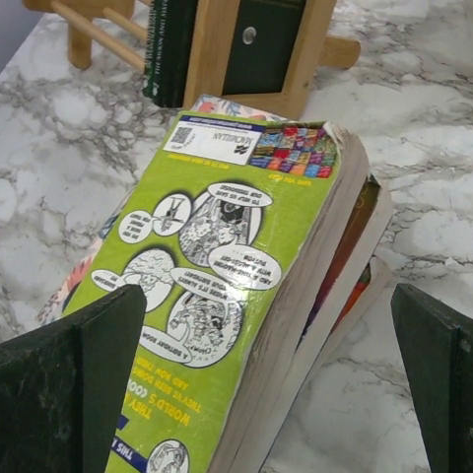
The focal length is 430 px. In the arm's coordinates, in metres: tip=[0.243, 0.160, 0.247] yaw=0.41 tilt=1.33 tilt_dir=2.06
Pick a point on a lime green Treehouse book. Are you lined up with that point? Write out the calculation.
Lime green Treehouse book: pixel (216, 219)
Spot straight below the gripper: (355, 376)
Offset right in the picture ≈ -0.044 m
Offset up in the picture ≈ 0.059 m
Picture right, in the arm's axes = (cos(yaw), sin(yaw)) = (cos(0.41), sin(0.41)) = (0.917, 0.399)
Picture up, in the arm's axes = (-sin(yaw), cos(yaw)) = (-0.399, 0.917)
Move = offset right * picture right + offset up * picture up = -0.044 * (0.917, 0.399) + 0.059 * (-0.399, 0.917) = (-0.064, 0.037) m
New position = tip + move = (0.243, 0.160) + (-0.064, 0.037) = (0.179, 0.197) m
Length of the move = sqrt((-0.064)^2 + 0.037^2) = 0.074 m
Lined up (within 0.02 m)? 0.074 >= 0.02, so no
